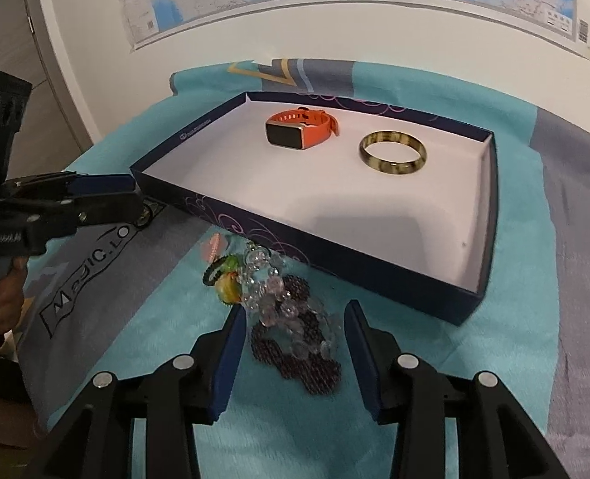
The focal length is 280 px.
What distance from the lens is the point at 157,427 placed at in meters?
0.049

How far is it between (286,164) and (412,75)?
221 millimetres

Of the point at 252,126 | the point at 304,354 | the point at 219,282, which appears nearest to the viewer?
the point at 304,354

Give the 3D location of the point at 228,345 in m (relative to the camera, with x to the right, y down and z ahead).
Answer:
(-0.023, 0.037, 0.091)

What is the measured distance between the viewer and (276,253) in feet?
0.579

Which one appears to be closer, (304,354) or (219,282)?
(304,354)

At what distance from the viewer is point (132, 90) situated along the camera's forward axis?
0.681 m

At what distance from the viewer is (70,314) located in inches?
6.44

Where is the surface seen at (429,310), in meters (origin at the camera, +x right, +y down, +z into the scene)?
(0.070, 0.037, 0.130)

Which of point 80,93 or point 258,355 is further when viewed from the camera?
point 80,93

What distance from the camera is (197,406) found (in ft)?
0.205

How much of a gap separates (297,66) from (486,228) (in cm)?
35.8

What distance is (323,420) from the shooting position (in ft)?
0.355

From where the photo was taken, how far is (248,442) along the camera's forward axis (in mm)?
104

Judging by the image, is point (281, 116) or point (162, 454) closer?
point (162, 454)

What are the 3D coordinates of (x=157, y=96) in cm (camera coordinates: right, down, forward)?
(-38.8, -40.4, 63.8)

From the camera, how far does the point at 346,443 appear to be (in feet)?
0.324

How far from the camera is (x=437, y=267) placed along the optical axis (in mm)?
152

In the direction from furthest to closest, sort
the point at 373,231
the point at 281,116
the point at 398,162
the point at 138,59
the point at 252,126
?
the point at 138,59 > the point at 252,126 > the point at 281,116 > the point at 398,162 > the point at 373,231

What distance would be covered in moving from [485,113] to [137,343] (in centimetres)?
41.6

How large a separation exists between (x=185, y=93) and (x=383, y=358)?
608mm

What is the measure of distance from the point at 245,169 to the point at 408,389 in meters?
0.223

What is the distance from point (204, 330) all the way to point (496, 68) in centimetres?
40.4
